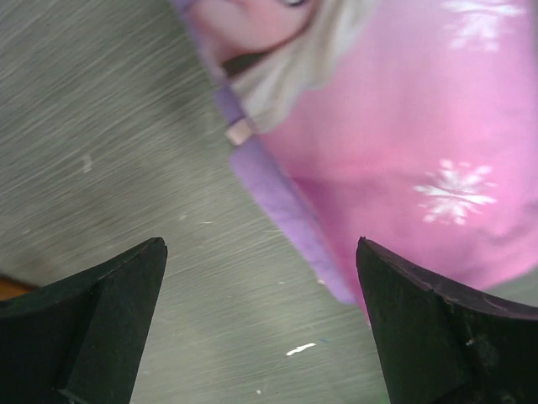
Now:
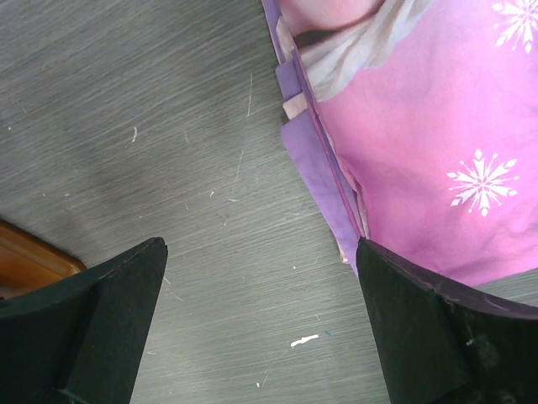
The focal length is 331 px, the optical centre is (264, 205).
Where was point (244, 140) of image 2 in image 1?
[209, 160]
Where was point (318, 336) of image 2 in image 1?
[314, 344]
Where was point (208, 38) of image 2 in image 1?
[151, 51]
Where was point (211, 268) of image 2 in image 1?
[194, 291]
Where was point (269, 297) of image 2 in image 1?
[259, 313]
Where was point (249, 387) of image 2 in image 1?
[250, 395]
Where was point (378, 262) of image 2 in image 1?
on the gripper
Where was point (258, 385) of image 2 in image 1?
[259, 392]
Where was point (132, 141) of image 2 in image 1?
[85, 172]
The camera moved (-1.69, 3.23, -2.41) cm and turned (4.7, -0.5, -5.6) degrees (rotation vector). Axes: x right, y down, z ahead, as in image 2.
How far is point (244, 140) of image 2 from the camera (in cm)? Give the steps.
In image 1: (209, 160)
Lens distortion: small
With the camera's turn undone = (209, 160) rotated by (-4.7, 0.5, 5.6) degrees = (216, 182)
Parallax in y = 182 − 140 = 42 px
Pixels from centre = 182 − 205 = -23 px
Depth = (focal length × move down − pixels from centre × move ahead) ÷ parallax = (331 × 3.23 − (-23) × (-2.41)) ÷ 42 = (1069.13 − 55.43) ÷ 42 = 1013.7 ÷ 42 = 24.1 cm
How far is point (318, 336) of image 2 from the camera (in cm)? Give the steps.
In image 1: (314, 344)
Lens distortion: small
With the camera's turn undone = (314, 344) rotated by (-4.7, 0.5, 5.6) degrees = (303, 382)
Parallax in y = 382 − 336 = 46 px
Pixels from centre = 382 − 205 = 177 px
Depth = (focal length × move down − pixels from centre × move ahead) ÷ parallax = (331 × 3.23 − 177 × (-2.41)) ÷ 46 = (1069.13 − (-426.57)) ÷ 46 = 1495.7 ÷ 46 = 32.5 cm
